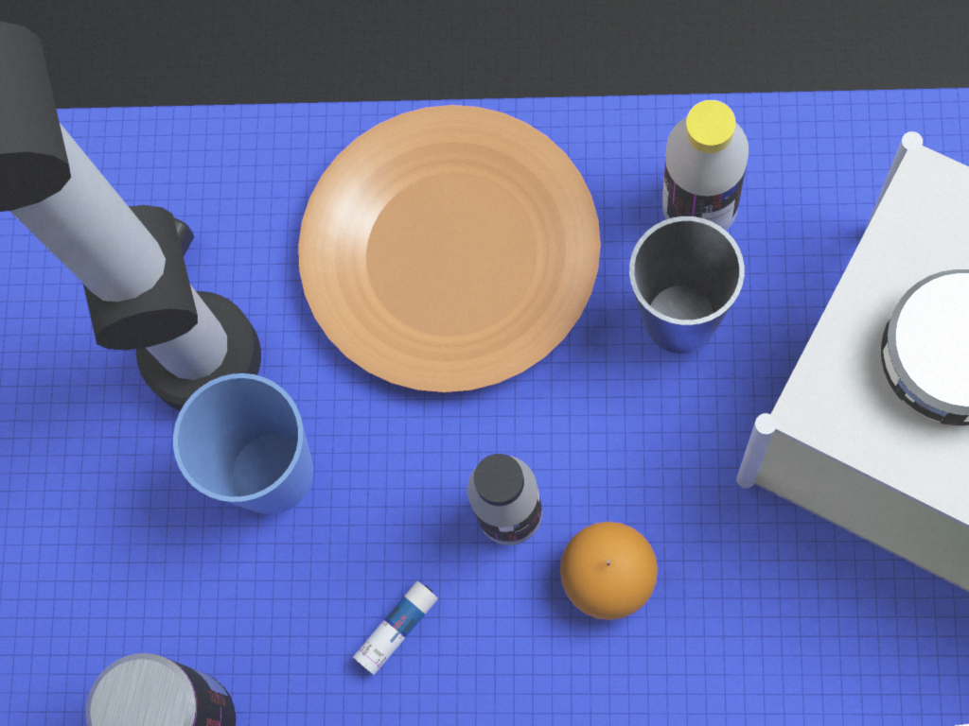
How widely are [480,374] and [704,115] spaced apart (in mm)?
233

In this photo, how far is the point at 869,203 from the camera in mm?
1200

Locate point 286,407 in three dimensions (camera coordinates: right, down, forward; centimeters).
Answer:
(-12.6, 2.9, 110.4)

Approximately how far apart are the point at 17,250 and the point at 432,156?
0.996 feet

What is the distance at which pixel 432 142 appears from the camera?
1.222 metres

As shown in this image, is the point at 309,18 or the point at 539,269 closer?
the point at 539,269

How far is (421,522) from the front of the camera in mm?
1165

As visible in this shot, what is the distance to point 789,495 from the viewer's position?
114.5cm

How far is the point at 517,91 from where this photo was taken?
6.464 ft

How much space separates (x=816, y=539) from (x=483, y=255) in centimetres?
29.7

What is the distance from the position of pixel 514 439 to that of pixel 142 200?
1.049 ft

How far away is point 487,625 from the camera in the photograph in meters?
1.143

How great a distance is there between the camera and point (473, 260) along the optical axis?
3.958 ft

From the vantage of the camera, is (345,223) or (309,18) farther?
(309,18)

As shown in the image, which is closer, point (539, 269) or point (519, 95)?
point (539, 269)

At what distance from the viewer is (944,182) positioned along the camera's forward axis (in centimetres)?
103.1

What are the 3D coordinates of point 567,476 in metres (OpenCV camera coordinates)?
(0.056, 0.076, 1.165)
